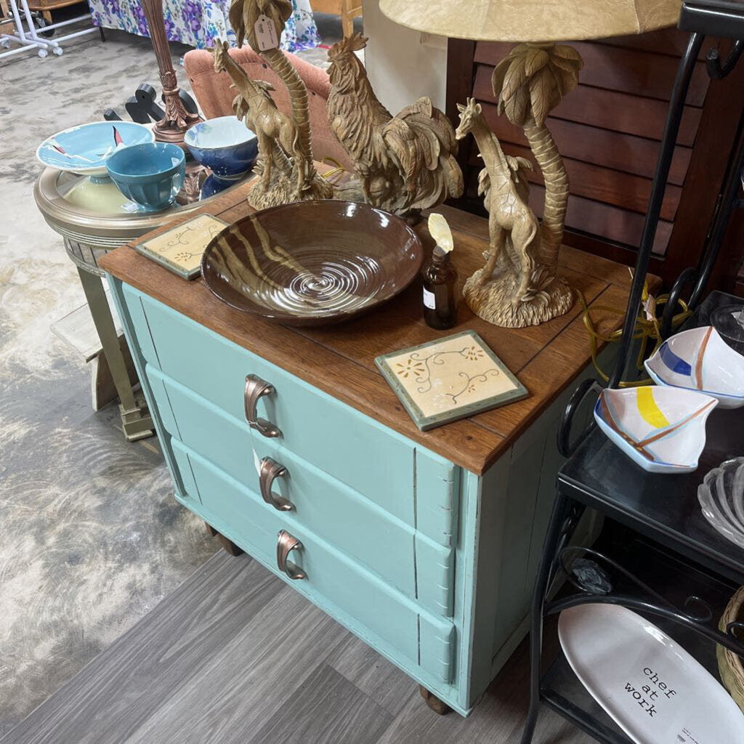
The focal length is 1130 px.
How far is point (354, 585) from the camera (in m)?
1.95
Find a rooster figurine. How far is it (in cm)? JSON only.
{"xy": [390, 141], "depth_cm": 177.3}
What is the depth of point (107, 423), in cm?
277.0
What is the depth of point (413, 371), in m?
1.63
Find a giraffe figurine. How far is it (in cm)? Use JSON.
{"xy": [508, 235], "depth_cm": 170.3}
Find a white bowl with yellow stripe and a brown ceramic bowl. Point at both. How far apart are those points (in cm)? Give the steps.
White bowl with yellow stripe: pixel (657, 426), depth ≈ 154.3 cm
Brown ceramic bowl: pixel (312, 261), depth ≈ 184.8 cm
Difference across the image ≈ 55.1 cm
Depth difference = 184.8 − 154.3 = 30.5 cm
Distance = √(difference across the image² + depth difference²) = √(55.1² + 30.5²) = 63.0 cm
